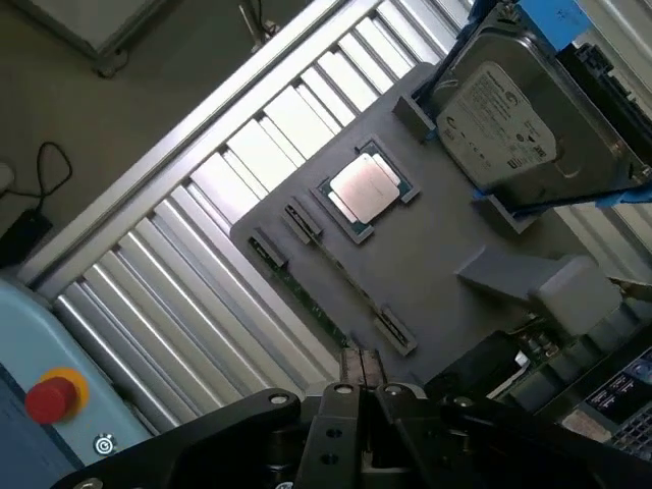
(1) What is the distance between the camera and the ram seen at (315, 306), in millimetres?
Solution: 312 millimetres
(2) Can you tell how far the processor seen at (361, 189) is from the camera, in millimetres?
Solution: 299 millimetres
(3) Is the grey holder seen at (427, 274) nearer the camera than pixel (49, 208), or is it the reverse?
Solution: the grey holder seen at (427, 274)
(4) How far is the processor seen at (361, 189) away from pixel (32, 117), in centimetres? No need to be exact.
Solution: 131 centimetres
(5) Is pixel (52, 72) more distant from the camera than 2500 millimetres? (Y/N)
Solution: N
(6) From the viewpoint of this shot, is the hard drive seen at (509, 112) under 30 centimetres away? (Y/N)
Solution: Y
